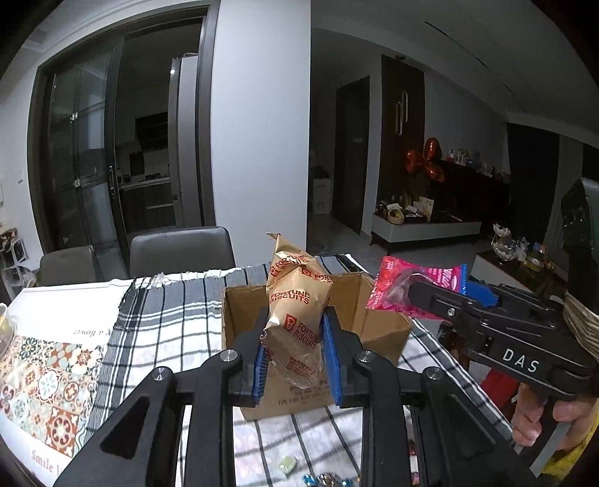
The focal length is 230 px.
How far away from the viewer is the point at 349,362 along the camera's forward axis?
76 millimetres

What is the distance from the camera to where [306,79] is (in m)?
1.110

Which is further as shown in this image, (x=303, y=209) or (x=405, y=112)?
(x=405, y=112)

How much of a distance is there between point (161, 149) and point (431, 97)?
390.5cm

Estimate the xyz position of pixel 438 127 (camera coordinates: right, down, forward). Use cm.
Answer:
(183.5, -164.9, 222.0)

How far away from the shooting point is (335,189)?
3485mm

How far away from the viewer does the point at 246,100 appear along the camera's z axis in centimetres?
108.9

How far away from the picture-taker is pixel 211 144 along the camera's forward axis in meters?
1.158

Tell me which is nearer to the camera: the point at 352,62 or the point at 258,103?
the point at 258,103

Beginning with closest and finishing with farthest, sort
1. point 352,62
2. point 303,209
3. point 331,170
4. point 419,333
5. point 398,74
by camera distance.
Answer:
point 419,333
point 303,209
point 398,74
point 352,62
point 331,170

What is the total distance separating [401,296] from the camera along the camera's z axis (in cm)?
15.9

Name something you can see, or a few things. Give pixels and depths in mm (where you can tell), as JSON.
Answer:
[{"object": "patterned tile mat", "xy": [49, 374]}, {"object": "black-and-white checked cloth", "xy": [169, 322], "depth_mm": 454}, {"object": "pink packet", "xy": [397, 284], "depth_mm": 162}, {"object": "open cardboard box", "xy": [386, 333]}]

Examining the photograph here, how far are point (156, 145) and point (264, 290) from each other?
12.073 ft

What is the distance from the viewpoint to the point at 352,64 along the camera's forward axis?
7.233 ft

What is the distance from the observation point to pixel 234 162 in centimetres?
123.9

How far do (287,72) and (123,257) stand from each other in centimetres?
166.9

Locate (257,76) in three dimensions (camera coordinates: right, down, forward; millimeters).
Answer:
(-228, -1033, 1032)

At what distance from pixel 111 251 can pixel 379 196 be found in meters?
2.685
